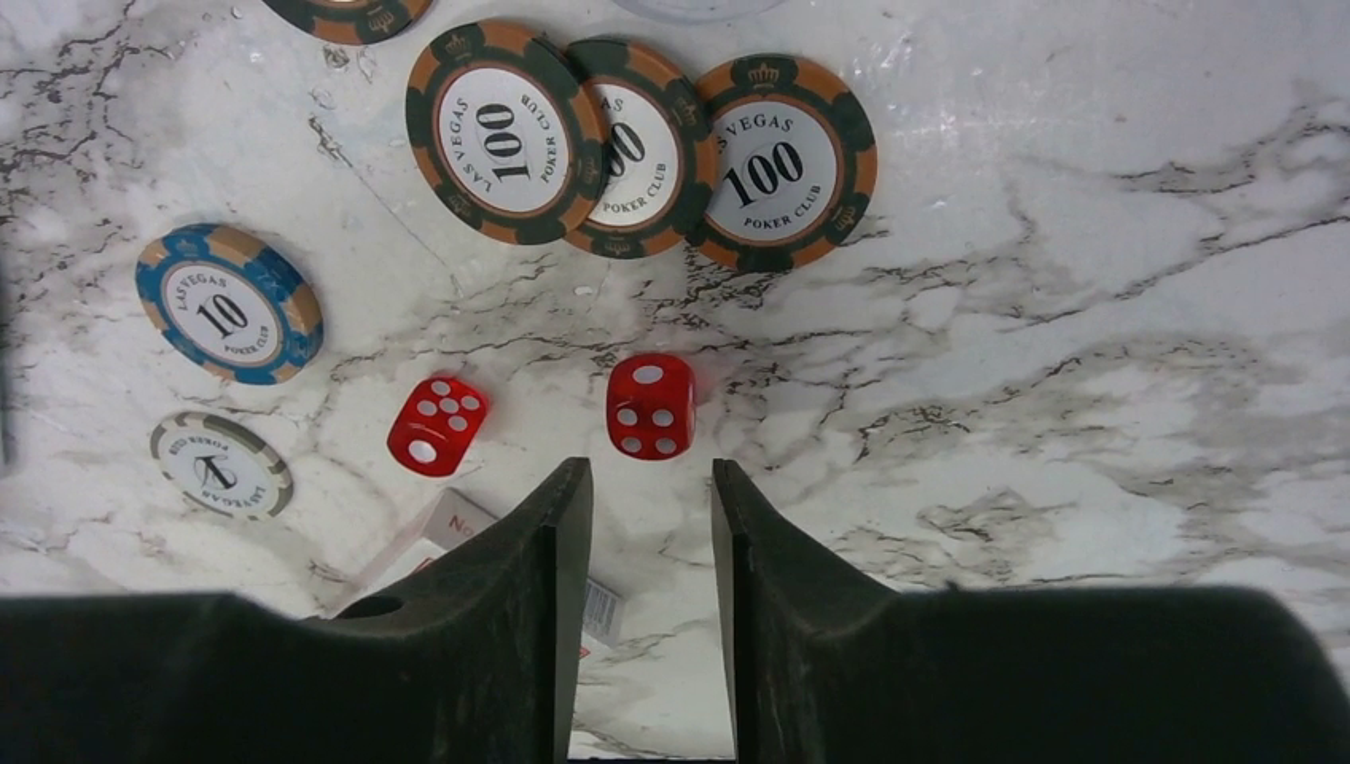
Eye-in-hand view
Q: How far away does the red die near (648, 406) sit from the point where this was shot?
A. 15.0 cm B. 32.9 cm
A: A
Q: Is the breadth of the red die near (648, 406) smaller than 3 cm?
A. No B. Yes
A: B
